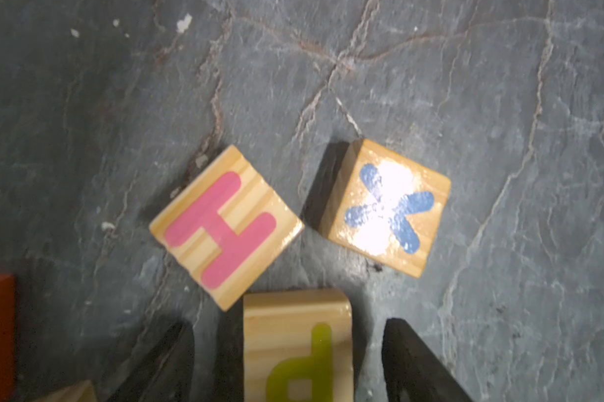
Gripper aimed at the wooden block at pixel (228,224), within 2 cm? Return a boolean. False
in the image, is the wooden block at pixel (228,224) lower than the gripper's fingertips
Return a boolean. False
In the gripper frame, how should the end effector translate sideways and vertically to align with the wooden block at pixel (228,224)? 1.6 cm to the left, 3.4 cm up
